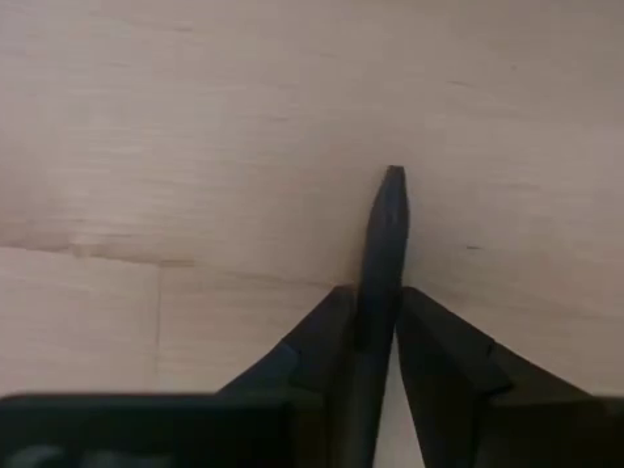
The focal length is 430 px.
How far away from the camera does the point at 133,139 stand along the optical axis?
102mm

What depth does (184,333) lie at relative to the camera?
4.21 inches

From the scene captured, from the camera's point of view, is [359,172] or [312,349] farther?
[359,172]

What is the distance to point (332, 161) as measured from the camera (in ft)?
0.32

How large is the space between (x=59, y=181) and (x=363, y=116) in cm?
7.4

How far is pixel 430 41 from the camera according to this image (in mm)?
93

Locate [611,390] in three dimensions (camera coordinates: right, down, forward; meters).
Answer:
(0.074, 0.038, 0.099)

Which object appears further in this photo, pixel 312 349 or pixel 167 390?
pixel 167 390

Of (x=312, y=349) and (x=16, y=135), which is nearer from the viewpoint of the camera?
(x=312, y=349)

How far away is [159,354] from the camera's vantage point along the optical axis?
0.11 meters

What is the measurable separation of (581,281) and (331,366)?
2.77 inches

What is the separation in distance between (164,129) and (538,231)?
9.0 centimetres

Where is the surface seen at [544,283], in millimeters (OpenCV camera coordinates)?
(55, 12, 97)

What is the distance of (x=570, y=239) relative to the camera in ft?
0.31

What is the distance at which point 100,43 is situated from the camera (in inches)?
3.92

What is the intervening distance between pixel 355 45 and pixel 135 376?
0.10 m

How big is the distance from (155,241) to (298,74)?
0.171 ft

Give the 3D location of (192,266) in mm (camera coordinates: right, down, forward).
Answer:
(-29, 8, 105)

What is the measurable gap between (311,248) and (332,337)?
3.3 centimetres

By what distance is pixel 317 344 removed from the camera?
0.07 m

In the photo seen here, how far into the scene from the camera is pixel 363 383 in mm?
101
